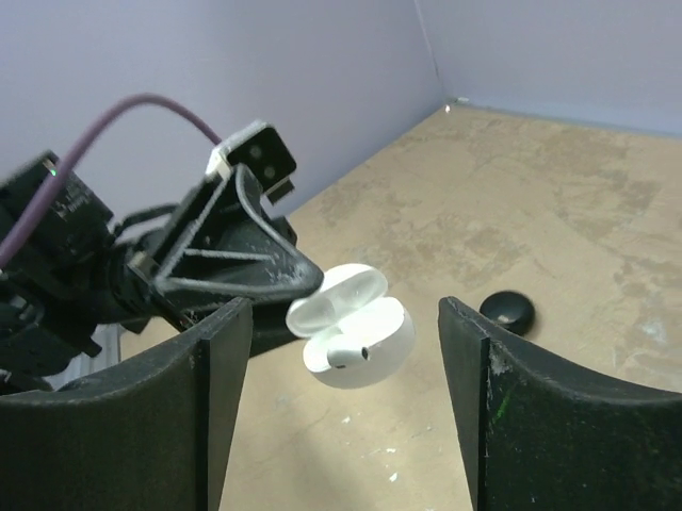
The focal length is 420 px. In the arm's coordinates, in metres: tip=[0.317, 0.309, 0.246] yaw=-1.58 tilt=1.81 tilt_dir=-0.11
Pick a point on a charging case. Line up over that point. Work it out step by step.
Charging case: pixel (355, 320)
Where the gripper would land: below the image
Error right in the image: about -0.006 m
Error up in the image: about 0.019 m
Image right, in the arm's axes = (cos(yaw), sin(yaw)) = (cos(-1.58), sin(-1.58)) = (-0.009, -1.000)
Image up, in the arm's axes = (-sin(yaw), cos(yaw)) = (1.000, -0.009)
Move = error right * image right + error up * image up = -0.006 * (-0.009, -1.000) + 0.019 * (1.000, -0.009) = (0.019, 0.006) m
Goal = tip + move = (0.317, 0.309) + (0.019, 0.006) = (0.336, 0.315) m
Distance to move = sqrt(0.019^2 + 0.006^2) = 0.01992 m
Lined up to begin with (within 0.02 m)? 0.01992 < 0.02, so yes
